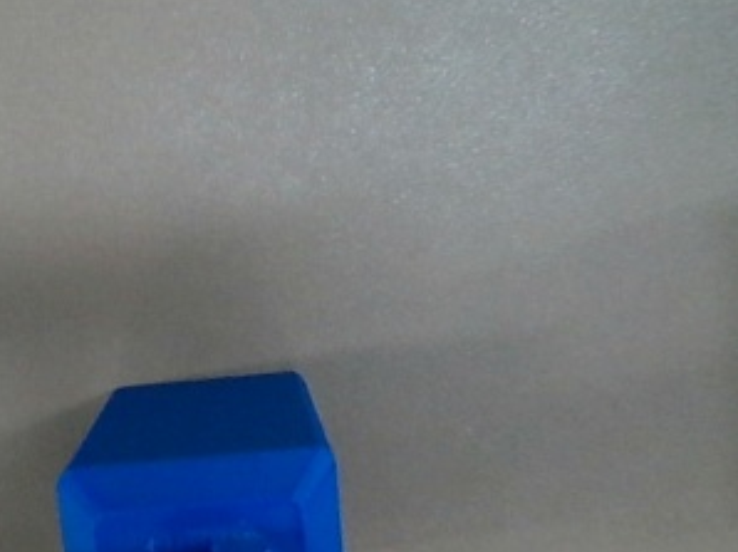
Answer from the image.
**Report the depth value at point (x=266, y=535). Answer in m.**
0.15 metres.

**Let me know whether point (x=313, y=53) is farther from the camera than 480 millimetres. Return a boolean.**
False

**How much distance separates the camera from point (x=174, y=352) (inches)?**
9 inches.

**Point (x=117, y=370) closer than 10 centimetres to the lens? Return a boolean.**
False

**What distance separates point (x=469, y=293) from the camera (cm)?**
23 centimetres.

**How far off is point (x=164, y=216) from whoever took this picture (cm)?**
22 centimetres.

